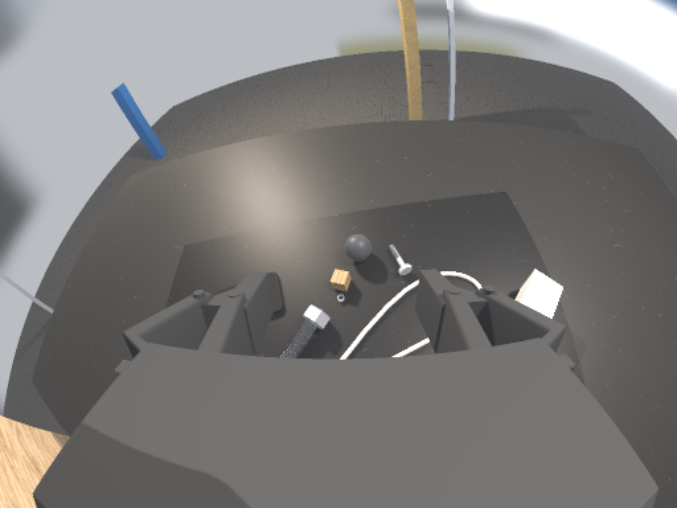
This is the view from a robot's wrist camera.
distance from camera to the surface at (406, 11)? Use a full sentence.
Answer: The distance from the camera to the surface at (406, 11) is 34.9 inches.
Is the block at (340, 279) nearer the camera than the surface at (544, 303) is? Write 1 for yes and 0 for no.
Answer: 0
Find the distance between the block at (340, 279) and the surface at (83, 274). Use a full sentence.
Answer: The distance of the block at (340, 279) from the surface at (83, 274) is about 33.1 inches.
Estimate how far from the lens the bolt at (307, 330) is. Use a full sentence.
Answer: Relative to the camera, the bolt at (307, 330) sits at a depth of 13.1 inches.
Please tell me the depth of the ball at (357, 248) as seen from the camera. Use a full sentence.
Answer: The ball at (357, 248) lies at roughly 14.7 inches from the camera.
